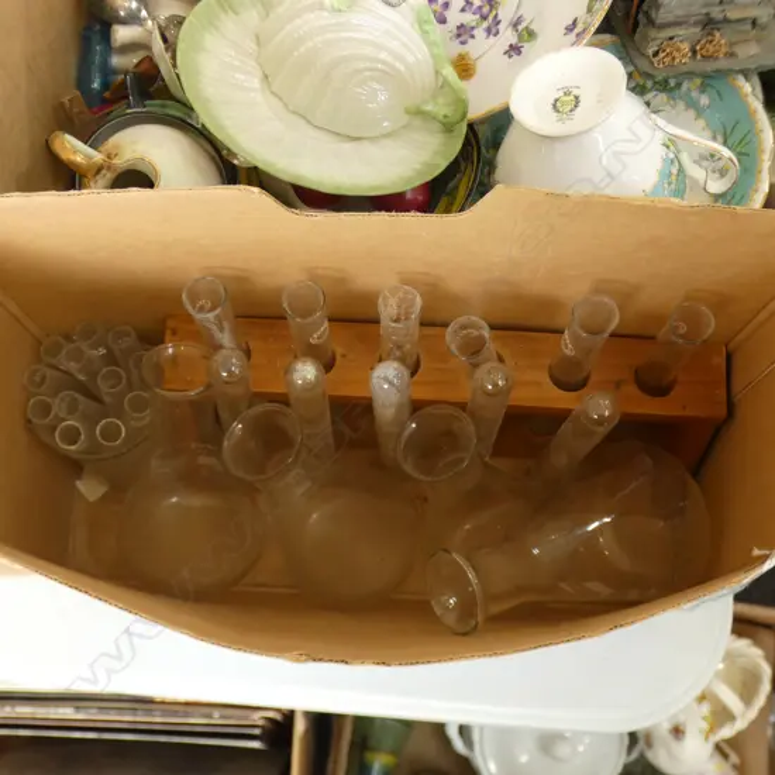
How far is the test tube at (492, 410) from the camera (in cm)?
56.2
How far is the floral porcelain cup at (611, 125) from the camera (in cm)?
50.5
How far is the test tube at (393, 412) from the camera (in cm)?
55.2
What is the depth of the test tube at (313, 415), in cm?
55.2
